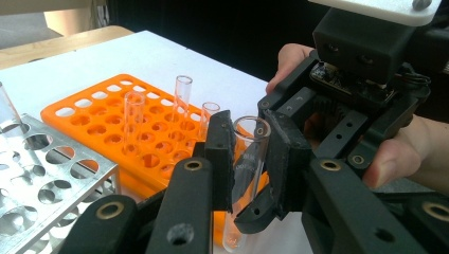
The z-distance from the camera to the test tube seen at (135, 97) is 7in.
